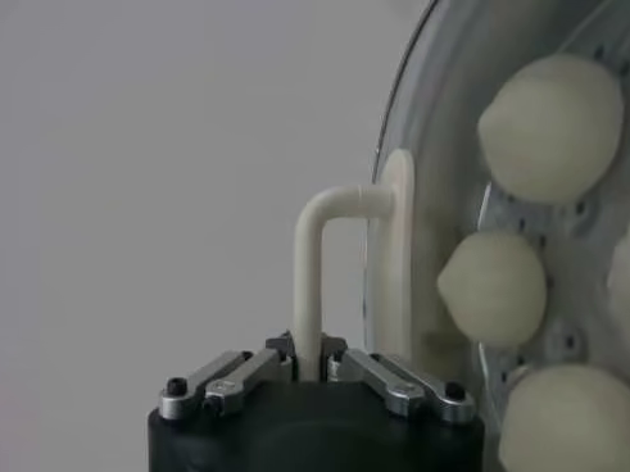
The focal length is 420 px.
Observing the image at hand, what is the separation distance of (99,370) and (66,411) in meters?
0.063

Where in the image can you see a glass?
[493,287]

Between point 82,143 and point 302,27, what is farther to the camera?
point 302,27

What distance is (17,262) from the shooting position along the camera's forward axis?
485mm

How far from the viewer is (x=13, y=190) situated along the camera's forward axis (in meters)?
0.489

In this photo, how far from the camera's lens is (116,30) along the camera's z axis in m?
0.512

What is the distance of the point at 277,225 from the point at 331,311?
12.6cm

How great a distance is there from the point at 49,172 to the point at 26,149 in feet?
0.133

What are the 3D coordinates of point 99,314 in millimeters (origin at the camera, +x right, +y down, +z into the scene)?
(-261, 95, 491)

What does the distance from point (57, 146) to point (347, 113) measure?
36.1 cm

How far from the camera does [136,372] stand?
0.493 meters

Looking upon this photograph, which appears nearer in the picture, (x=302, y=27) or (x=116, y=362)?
(x=116, y=362)

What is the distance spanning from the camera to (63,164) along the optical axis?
49.4 centimetres

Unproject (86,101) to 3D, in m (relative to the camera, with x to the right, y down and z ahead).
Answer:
(-0.281, -0.164, 0.501)

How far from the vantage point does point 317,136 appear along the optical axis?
537 millimetres

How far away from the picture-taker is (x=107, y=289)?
49.4 centimetres

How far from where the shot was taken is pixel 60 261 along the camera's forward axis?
489mm

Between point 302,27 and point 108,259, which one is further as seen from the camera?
point 302,27
